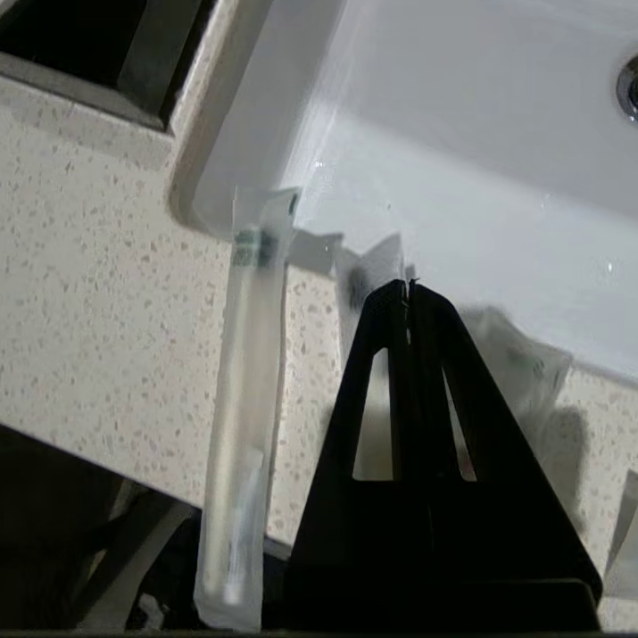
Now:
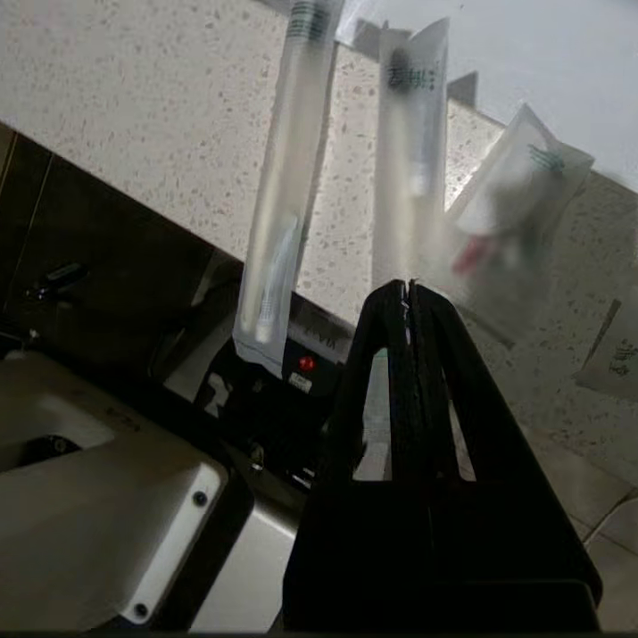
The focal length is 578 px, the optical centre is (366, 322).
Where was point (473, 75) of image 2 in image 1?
[410, 268]
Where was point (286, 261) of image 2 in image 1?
[255, 504]
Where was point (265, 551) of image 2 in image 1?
out of view
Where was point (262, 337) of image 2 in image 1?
[233, 598]
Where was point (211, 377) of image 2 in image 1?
[141, 599]
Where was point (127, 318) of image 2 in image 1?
[37, 544]
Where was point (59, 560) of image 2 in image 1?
out of view
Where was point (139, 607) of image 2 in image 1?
out of view
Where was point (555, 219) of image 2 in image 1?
[544, 419]
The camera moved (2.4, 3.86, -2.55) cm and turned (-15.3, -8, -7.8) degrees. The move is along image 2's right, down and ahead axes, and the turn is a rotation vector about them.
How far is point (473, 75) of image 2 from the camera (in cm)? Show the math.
In image 1: (410, 268)
Lens distortion: small
Corrected for the turn = (410, 268) rotated by (15.3, 8, 7.8) degrees = (517, 115)
Shift in x = 517 - 473 = 44 px
Pixels from centre = 517 - 366 = 151 px
Depth = (focal length × move right - pixels from centre × move ahead) / shift = (578 × 2.4 - 151 × (-2.55)) / 44 = (1387.2 - (-385.05)) / 44 = 1772.25 / 44 = 40.3 cm
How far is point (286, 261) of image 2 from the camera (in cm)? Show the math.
In image 1: (255, 504)
Lens distortion: small
Corrected for the turn = (255, 504) rotated by (15.3, 8, 7.8) degrees = (328, 332)
Shift in y = 332 - 261 = 71 px
Pixels from centre = 332 - 322 = 10 px
Depth = (focal length × move down - pixels from centre × move ahead) / shift = (578 × 3.86 - 10 × (-2.55)) / 71 = (2231.08 - (-25.5)) / 71 = 2256.58 / 71 = 31.8 cm
